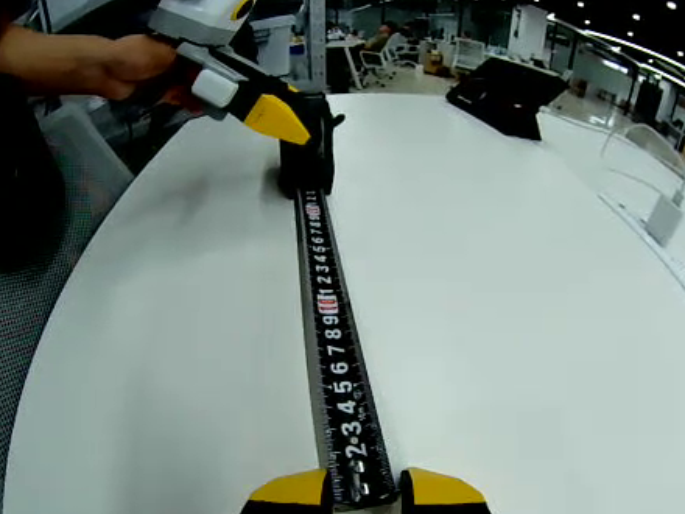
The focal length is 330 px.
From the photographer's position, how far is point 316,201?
25.7 centimetres

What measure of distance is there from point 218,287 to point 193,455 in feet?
0.359

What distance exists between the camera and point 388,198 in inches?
11.04

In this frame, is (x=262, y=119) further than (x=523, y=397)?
Yes

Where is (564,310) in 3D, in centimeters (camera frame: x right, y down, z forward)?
(14.6, 3.1, 18.0)

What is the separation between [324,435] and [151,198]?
32.1 cm

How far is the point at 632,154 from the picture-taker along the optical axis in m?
0.526

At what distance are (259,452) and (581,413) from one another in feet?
0.543

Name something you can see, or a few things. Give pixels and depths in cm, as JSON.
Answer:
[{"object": "blade", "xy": [333, 334], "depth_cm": 15.9}, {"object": "case", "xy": [304, 162], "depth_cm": 26.5}]

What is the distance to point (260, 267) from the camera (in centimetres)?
21.7

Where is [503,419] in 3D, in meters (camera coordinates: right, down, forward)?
(0.077, 0.076, 0.130)

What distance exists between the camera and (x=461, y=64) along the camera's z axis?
397.1 cm

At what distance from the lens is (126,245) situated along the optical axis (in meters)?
0.253

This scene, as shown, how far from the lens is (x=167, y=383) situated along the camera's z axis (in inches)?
5.91

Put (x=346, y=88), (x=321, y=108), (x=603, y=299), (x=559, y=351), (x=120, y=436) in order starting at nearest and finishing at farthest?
(x=120, y=436)
(x=559, y=351)
(x=603, y=299)
(x=321, y=108)
(x=346, y=88)

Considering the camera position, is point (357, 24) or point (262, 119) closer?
point (262, 119)

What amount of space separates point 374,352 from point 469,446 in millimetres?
67

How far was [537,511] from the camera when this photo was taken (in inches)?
3.64
